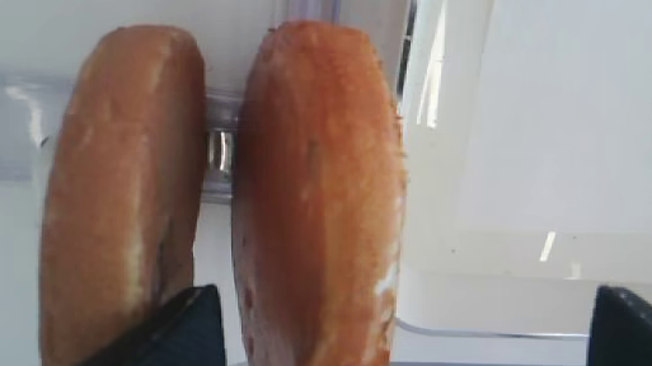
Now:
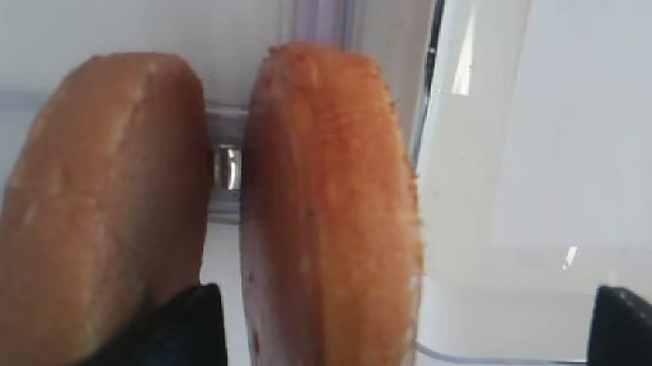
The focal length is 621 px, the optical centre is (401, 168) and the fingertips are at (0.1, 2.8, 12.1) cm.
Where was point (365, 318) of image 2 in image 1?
[359, 229]
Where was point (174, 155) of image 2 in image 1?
[187, 117]
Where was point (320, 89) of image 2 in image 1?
[320, 49]
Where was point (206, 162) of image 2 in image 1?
[203, 142]
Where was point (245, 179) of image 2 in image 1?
[238, 158]
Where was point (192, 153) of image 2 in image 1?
[197, 124]
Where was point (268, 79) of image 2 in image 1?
[269, 52]
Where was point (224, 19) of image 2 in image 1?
[223, 14]
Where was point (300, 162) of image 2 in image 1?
[303, 107]
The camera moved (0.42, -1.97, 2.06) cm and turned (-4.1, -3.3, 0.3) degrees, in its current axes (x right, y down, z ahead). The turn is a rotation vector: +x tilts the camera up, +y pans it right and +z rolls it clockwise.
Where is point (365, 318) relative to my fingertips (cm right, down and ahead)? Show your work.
Match in image 1: (359, 229)
Lens distortion: small
Corrected for the turn = (359, 229) rotated by (4.1, 3.3, -0.3) degrees = (395, 184)
Disparity in y = 184 - 318 = -134 px
Pixels from centre = 184 - 168 = 16 px
Depth = (focal length × move down - pixels from centre × move ahead) / disparity = (621 × (-1.97) - 16 × 2.06) / (-134) = (-1223.37 - 32.96) / (-134) = -1256.33 / (-134) = 9.4 cm
Right of the camera = (x - centre x) × depth / focal length = (365 - 401) × 9.4 / 621 = -0.5 cm
Down from the camera = (y - centre y) × depth / focal length = (318 - 168) × 9.4 / 621 = 2.3 cm
Offset = (right, down, depth) - fingertips = (-0.5, 2.3, 9.4) - (0.1, 2.8, 12.1) = (-0.6, -0.5, -2.7) cm
Would closing now pinch that exact spot? maybe
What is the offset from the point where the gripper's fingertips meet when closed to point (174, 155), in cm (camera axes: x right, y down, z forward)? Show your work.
Match in image 1: (187, 117)
Lens distortion: small
Corrected for the turn = (187, 117) rotated by (4.1, 3.3, -0.3) degrees = (224, 74)
Disparity in y = 74 - 155 = -81 px
Pixels from centre = 74 - 168 = -94 px
Depth = (focal length × move down - pixels from centre × move ahead) / disparity = (621 × (-1.97) - (-94) × 2.06) / (-81) = (-1223.37 - (-193.64)) / (-81) = -1029.73 / (-81) = 12.7 cm
Right of the camera = (x - centre x) × depth / focal length = (174 - 401) × 12.7 / 621 = -4.6 cm
Down from the camera = (y - centre y) × depth / focal length = (155 - 168) × 12.7 / 621 = -0.3 cm
Offset = (right, down, depth) - fingertips = (-4.6, -0.3, 12.7) - (0.1, 2.8, 12.1) = (-4.7, -3.1, 0.6) cm
Would closing now pinch that exact spot? no
